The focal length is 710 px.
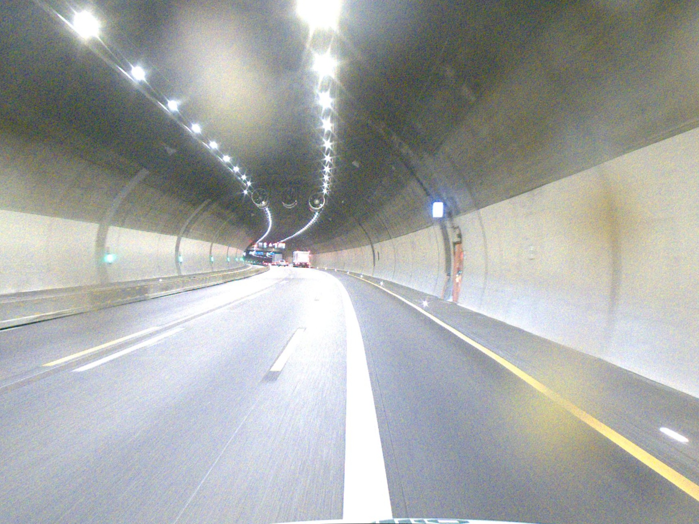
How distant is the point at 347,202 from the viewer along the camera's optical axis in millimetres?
60567

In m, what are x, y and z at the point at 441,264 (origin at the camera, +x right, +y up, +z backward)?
(4.00, -0.12, -30.70)

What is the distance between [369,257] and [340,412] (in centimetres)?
6668

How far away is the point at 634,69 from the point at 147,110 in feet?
77.8

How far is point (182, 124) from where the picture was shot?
106 ft

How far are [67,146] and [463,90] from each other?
17.9 m

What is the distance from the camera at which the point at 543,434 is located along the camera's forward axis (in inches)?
255

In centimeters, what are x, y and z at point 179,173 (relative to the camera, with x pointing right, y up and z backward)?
(-1015, 505, -4258)

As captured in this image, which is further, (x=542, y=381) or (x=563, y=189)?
(x=563, y=189)

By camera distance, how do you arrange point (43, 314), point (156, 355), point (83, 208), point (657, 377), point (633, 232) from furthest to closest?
point (83, 208) > point (43, 314) > point (156, 355) > point (633, 232) > point (657, 377)

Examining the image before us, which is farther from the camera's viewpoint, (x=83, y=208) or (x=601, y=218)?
(x=83, y=208)

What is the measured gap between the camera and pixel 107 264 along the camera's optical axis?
3851 centimetres

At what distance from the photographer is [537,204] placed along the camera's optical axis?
15.2 metres

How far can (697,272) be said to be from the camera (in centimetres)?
851

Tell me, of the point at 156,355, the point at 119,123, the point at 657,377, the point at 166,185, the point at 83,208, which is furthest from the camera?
the point at 166,185

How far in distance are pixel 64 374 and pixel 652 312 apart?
803 centimetres

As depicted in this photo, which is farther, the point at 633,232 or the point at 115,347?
the point at 115,347

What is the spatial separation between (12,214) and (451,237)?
1660 cm

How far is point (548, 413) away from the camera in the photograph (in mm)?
7354

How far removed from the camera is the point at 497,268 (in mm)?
19847

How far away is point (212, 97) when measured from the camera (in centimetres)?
2971

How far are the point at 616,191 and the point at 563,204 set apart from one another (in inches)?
105

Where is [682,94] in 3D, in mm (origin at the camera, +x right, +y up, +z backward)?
(3832, 1832, -7977)
